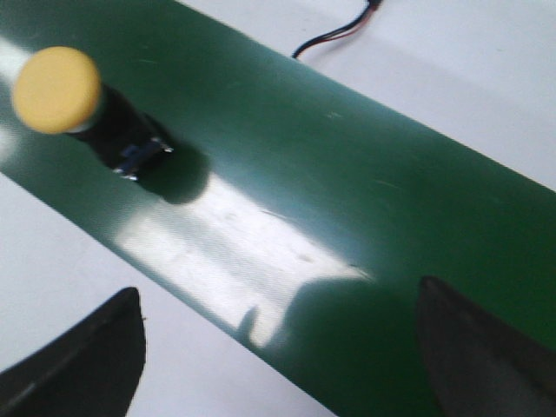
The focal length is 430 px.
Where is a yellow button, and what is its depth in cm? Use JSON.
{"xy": [56, 89], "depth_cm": 15.5}
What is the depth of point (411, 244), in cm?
21.4
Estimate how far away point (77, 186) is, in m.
0.246
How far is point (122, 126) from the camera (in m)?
0.187
